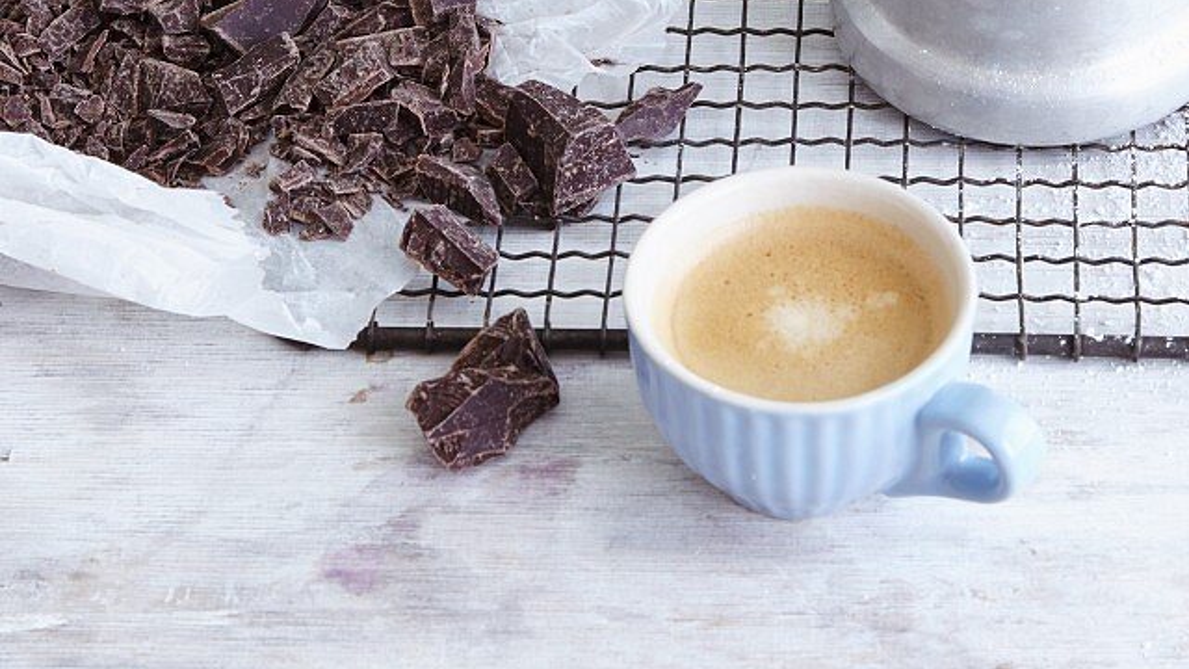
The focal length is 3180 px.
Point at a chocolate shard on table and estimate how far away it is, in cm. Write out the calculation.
Location: (485, 394)
Edges: (431, 454), (539, 339)
Apparent size = √((539 − 431)² + (454 − 339)²) = 158 px
Real size ≈ 3.2 cm
Depth = focal length × real size / apparent size = 3180 × 3.2 / 158 = 64.4 cm
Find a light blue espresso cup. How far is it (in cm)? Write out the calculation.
Location: (825, 432)
Edges: (632, 255), (1020, 487)
Apparent size = √((1020 − 632)² + (487 − 255)²) = 452 px
Real size ≈ 8.8 cm
Depth = focal length × real size / apparent size = 3180 × 8.8 / 452 = 61.9 cm
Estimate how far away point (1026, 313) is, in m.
0.68
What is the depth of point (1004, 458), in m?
0.60
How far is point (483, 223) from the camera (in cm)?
69.7
